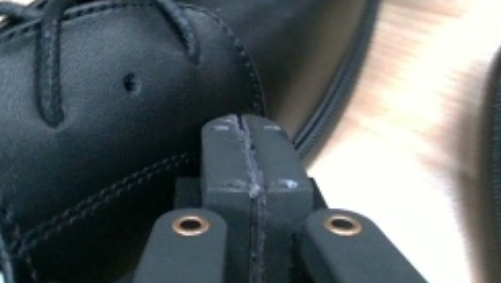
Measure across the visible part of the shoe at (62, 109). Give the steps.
Actual size: about 5.6 cm
Edges: (18, 5), (130, 267)
Size in pixels = sqrt((130 - 18)^2 + (267 - 5)^2) = 285 px
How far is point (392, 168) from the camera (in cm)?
16.3
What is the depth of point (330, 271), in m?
0.062
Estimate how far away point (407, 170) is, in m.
0.162
